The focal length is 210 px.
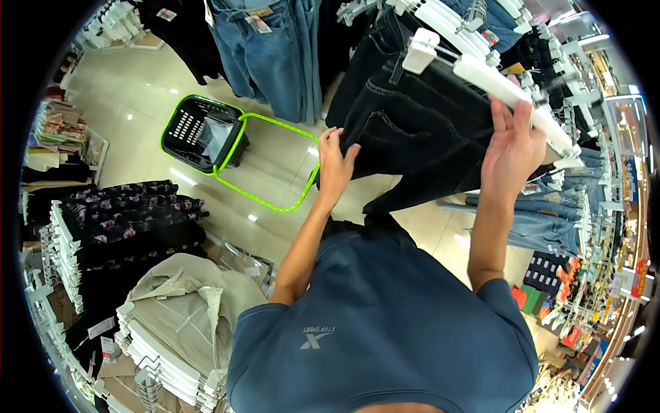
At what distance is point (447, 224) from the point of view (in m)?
1.691

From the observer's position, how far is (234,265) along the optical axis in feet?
4.102

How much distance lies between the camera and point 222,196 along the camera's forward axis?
1360mm

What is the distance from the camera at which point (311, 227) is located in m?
0.412

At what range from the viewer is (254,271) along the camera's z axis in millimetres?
1329

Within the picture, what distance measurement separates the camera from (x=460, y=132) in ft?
0.853

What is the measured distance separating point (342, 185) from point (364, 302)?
22.8 cm

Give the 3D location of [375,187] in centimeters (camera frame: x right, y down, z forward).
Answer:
(22.0, -21.5, 132.1)

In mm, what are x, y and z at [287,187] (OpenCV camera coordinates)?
(-358, -234, 1387)

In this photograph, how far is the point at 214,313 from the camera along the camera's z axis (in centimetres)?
42.5

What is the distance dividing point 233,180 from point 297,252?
3.713 ft

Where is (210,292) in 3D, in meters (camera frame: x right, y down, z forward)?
(-0.355, 0.192, 0.470)

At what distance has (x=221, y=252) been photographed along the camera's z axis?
4.230 ft

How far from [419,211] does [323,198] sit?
1.269 metres

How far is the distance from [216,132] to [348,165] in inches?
47.62

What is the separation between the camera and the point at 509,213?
0.670ft

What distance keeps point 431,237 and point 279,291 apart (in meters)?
1.650

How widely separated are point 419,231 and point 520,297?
184.0 cm
